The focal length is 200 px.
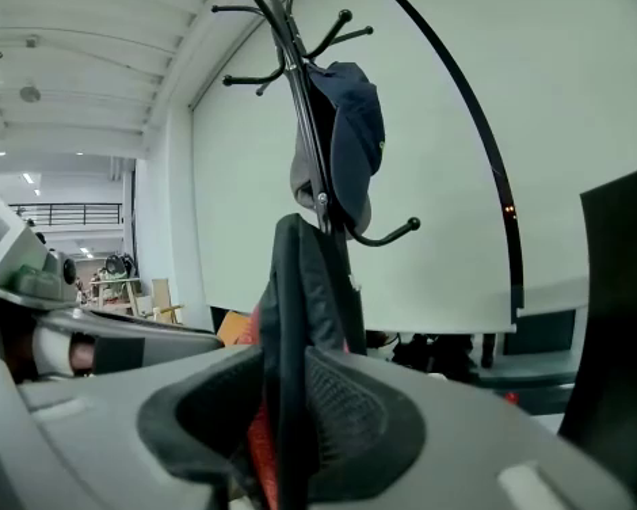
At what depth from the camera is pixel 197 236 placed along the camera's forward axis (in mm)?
1391

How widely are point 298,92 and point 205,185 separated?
129.8cm

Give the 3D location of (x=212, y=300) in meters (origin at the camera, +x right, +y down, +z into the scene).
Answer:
(-0.750, 0.335, 1.320)

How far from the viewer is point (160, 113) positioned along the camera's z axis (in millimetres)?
1429

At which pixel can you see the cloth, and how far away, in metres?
[293, 295], 0.136 metres

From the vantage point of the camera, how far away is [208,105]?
123.7cm

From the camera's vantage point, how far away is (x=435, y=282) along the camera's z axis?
54.0 cm

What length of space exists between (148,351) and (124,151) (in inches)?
123.63

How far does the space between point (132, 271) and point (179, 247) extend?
192.7 cm

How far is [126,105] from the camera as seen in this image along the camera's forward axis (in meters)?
1.282

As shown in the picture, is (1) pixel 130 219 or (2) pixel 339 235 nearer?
(2) pixel 339 235

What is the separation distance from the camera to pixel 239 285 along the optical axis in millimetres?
1092

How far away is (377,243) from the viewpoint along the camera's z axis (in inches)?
11.88

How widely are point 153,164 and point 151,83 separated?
34.25 inches

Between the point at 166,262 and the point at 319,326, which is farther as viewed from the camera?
the point at 166,262

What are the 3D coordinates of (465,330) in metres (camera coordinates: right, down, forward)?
(0.398, 0.200, 0.492)

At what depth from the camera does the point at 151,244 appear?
1826 mm

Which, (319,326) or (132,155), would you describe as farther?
(132,155)
